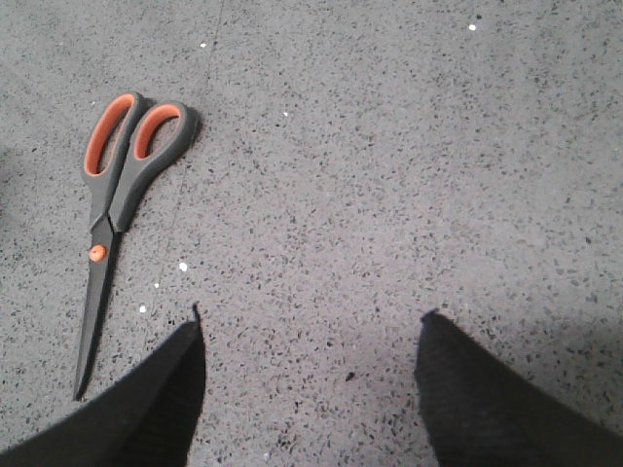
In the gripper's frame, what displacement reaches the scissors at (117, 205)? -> 0.120 m to the left, 0.023 m down, 0.185 m forward
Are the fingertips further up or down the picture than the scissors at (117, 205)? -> down
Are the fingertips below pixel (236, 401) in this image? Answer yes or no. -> no
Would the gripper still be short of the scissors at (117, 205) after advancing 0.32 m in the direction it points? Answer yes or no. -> no
